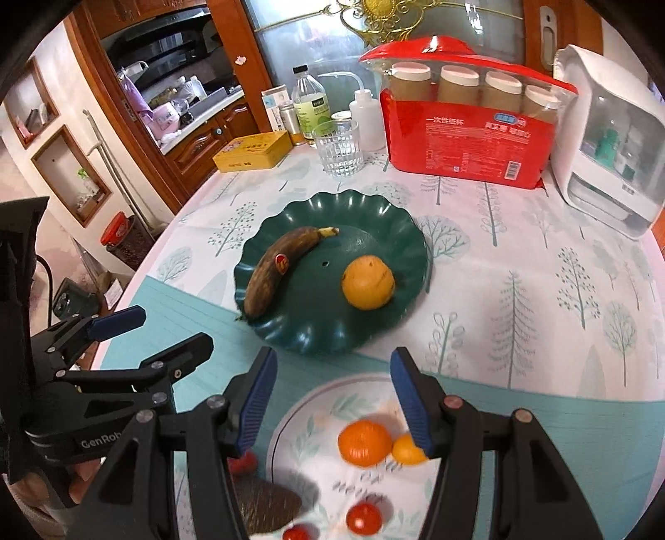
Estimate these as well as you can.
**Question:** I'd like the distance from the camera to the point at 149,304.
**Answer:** 372 millimetres

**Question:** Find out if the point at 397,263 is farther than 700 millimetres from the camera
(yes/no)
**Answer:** no

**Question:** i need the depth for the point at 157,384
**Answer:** 93 millimetres

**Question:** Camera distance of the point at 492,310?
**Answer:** 247 millimetres

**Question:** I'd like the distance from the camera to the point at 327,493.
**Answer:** 185 millimetres

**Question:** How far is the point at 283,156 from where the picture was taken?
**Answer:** 522 millimetres

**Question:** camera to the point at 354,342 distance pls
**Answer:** 243 millimetres

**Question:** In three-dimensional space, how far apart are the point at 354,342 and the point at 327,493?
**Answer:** 158 millimetres

